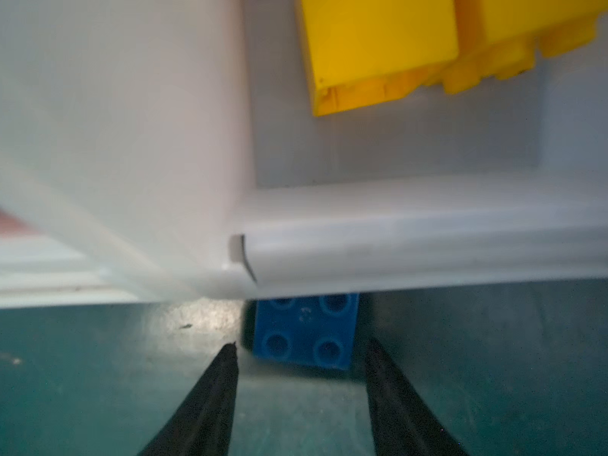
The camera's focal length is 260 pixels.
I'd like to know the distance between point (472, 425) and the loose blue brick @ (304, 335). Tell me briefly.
About 87 mm.
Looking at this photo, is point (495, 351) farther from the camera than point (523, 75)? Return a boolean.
True
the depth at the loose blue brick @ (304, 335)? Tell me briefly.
About 90 mm from the camera.
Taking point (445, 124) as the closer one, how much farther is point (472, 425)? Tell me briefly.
My estimate is 26 mm.
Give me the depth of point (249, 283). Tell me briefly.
Its depth is about 65 mm.
